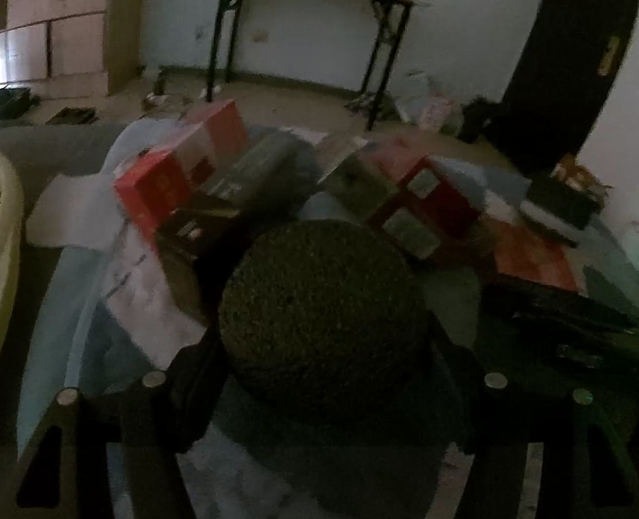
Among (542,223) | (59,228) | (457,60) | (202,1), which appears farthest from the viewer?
(457,60)

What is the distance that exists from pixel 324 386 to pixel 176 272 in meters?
0.071

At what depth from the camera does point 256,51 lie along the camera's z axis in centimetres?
159.5

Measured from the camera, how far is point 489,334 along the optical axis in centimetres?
18.2

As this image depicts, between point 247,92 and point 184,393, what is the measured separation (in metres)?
1.849

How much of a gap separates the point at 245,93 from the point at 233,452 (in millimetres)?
1799

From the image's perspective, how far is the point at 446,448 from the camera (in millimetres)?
130

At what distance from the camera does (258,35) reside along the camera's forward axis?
5.001 ft

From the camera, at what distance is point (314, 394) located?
0.091 metres

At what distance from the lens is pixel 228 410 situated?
12.4 cm

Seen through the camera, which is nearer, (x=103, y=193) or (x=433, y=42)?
(x=103, y=193)

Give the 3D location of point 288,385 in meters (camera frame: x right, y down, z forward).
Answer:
(-0.009, 0.038, 0.091)

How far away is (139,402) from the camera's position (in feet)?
0.217

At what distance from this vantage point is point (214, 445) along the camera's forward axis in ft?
0.372

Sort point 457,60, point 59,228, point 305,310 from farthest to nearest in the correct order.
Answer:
point 457,60, point 59,228, point 305,310

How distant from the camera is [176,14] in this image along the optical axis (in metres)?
1.326

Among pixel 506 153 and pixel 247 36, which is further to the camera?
pixel 506 153

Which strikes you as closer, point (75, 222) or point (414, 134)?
point (75, 222)

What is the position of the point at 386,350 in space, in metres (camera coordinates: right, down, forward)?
(0.020, 0.027, 0.093)

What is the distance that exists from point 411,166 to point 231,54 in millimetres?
1891

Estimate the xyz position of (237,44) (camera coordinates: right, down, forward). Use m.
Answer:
(-0.480, -1.238, 1.545)

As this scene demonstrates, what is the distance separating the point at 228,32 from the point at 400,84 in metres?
1.122

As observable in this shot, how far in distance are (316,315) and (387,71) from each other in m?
1.691
